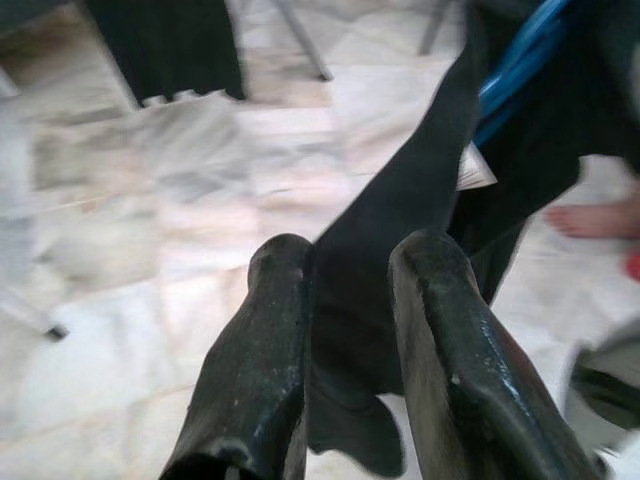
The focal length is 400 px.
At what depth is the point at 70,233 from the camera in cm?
103.1

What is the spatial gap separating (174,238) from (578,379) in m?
0.876

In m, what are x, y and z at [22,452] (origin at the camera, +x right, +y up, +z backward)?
(-0.589, -0.414, -0.803)

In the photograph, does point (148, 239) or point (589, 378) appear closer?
point (589, 378)

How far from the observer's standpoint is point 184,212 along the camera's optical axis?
105.4cm

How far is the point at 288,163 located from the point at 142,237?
43.0cm

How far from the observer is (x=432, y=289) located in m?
0.071

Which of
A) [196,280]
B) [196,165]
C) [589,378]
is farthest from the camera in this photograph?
[196,165]

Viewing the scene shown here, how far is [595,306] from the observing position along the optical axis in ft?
2.883

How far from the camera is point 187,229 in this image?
3.360 ft

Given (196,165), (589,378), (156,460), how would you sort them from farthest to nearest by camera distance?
(196,165), (156,460), (589,378)

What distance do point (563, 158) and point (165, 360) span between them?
863 millimetres

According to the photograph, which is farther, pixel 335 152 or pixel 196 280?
pixel 335 152

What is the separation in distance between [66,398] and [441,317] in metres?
1.000

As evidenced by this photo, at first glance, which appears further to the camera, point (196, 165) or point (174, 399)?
point (196, 165)

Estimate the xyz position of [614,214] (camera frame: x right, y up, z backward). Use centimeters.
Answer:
(68.2, 6.7, -92.7)

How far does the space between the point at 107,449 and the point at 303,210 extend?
666 millimetres

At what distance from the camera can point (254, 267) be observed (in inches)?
3.51

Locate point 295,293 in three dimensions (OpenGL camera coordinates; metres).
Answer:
(-0.004, -0.009, -0.072)

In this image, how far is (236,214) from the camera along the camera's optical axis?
104.3cm

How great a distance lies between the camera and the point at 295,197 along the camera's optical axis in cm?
106.5

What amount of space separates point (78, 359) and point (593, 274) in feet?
3.817

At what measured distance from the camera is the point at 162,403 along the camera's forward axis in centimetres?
82.6
